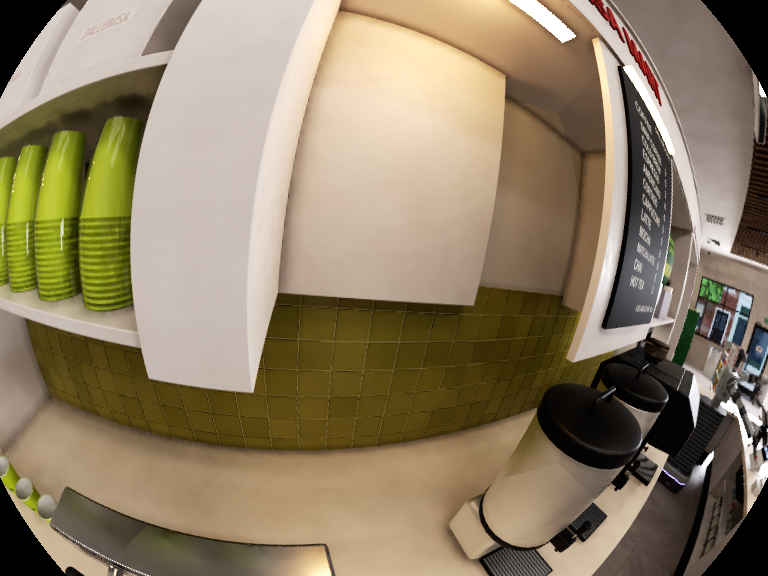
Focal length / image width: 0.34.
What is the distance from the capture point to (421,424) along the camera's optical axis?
35.31 inches

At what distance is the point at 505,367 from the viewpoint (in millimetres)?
959

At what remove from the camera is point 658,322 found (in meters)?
0.687

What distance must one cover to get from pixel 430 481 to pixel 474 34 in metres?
1.349

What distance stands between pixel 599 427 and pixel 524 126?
0.926m

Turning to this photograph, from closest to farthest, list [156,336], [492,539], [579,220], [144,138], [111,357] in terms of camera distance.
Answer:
[144,138] → [156,336] → [492,539] → [111,357] → [579,220]

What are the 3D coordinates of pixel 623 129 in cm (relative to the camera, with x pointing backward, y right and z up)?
(-29.0, 49.1, 32.5)

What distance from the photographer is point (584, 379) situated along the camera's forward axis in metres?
1.345

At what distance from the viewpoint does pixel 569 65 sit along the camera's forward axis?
1.198 ft

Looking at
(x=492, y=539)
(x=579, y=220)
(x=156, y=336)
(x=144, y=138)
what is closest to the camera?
(x=144, y=138)

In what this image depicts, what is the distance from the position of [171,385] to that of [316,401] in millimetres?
478

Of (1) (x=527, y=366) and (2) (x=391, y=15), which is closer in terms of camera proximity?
(2) (x=391, y=15)

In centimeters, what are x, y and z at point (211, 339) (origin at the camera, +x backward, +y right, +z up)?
(-18.6, -15.0, -4.5)

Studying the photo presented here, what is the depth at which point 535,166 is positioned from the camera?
75.7cm

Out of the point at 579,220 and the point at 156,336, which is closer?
the point at 156,336

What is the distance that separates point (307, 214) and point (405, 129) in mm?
292

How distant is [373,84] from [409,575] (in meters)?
1.206

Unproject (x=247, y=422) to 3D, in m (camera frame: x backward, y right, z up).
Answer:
(-0.676, -0.442, -0.435)

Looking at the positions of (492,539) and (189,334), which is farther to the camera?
(492,539)

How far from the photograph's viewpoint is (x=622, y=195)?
1.058 feet

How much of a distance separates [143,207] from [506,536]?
80.8 centimetres

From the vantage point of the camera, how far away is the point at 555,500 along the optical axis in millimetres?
285

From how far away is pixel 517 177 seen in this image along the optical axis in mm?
744
